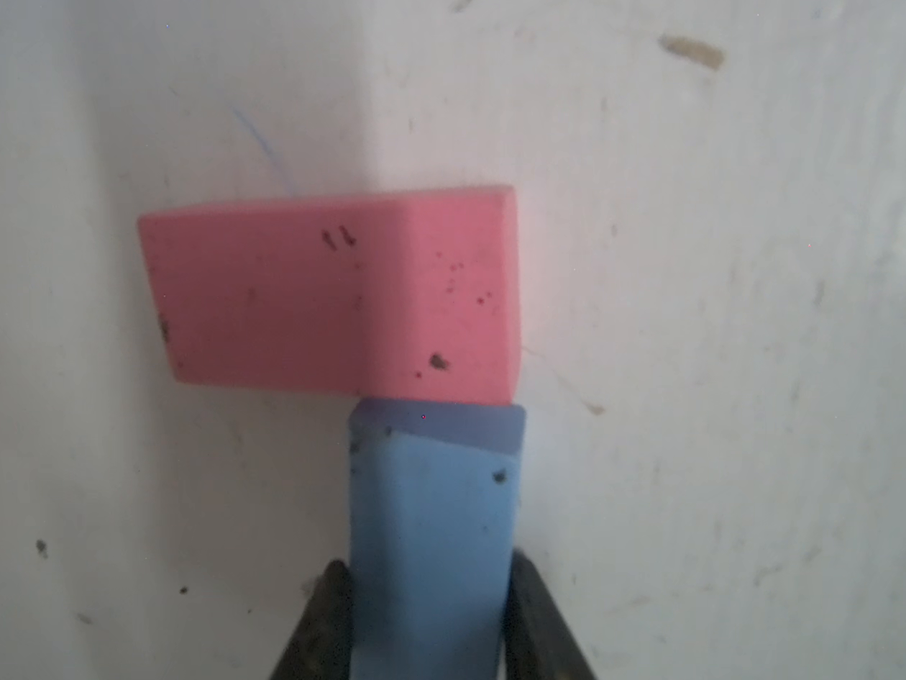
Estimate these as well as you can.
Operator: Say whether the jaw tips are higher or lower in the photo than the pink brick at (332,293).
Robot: lower
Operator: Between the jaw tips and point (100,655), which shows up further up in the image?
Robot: the jaw tips
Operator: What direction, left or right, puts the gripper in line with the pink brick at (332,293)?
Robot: left
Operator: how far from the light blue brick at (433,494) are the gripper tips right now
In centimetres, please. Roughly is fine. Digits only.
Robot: 3
